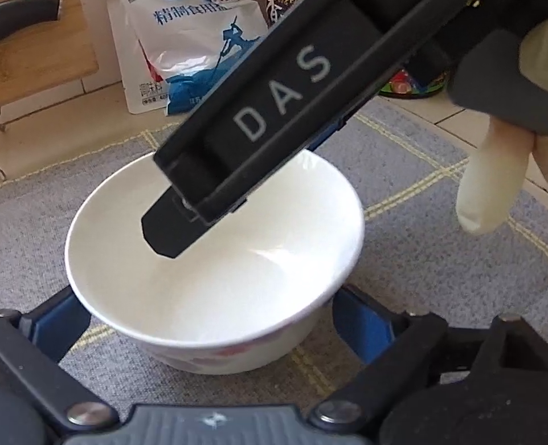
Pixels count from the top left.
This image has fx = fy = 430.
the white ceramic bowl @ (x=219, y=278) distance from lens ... 18.6 cm
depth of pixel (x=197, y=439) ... 5.4 cm
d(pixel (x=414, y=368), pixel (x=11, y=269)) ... 21.5 cm
